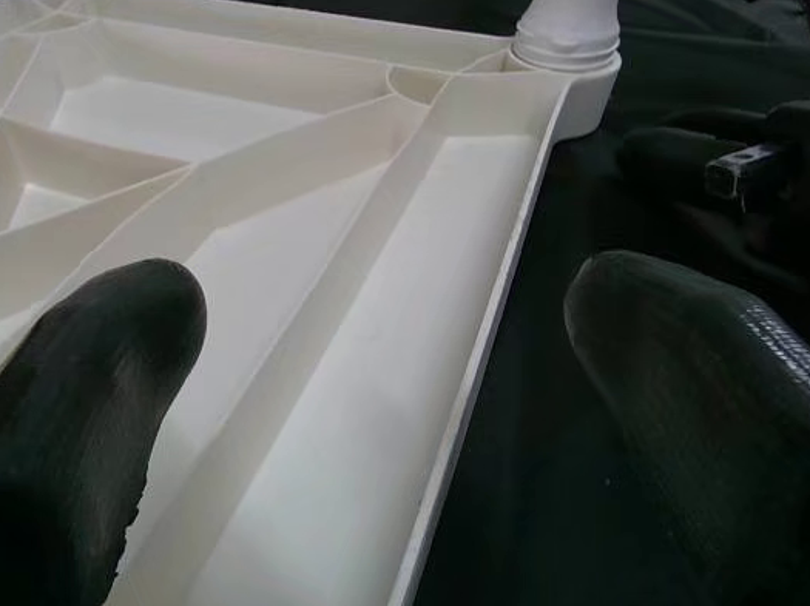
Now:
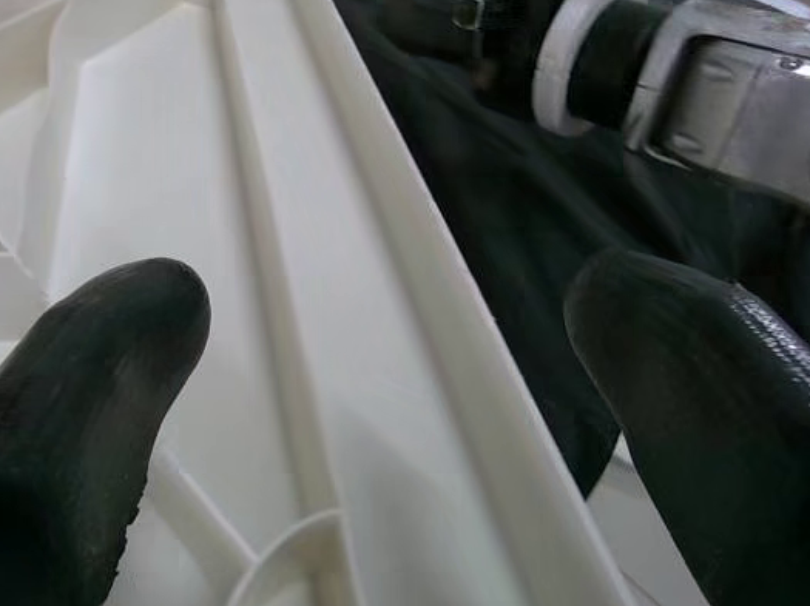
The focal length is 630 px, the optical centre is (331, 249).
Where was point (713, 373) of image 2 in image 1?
on the gripper
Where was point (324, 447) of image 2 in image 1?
out of view
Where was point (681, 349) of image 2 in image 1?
on the gripper
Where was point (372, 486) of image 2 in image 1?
out of view
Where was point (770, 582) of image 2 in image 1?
on the gripper
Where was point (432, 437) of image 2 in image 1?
out of view
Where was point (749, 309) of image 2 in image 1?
on the gripper
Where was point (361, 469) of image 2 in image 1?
out of view
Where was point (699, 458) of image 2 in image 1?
on the gripper
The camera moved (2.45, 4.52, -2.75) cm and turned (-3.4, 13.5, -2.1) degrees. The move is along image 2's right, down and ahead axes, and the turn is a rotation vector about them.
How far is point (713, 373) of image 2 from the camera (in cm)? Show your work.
Same point in image 1: it moves with the camera, so can't triangulate
Depth by eye ≈ 6.9 cm
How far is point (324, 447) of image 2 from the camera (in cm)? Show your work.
Same point in image 1: out of view, so can't triangulate
Depth by eye ≈ 12.3 cm
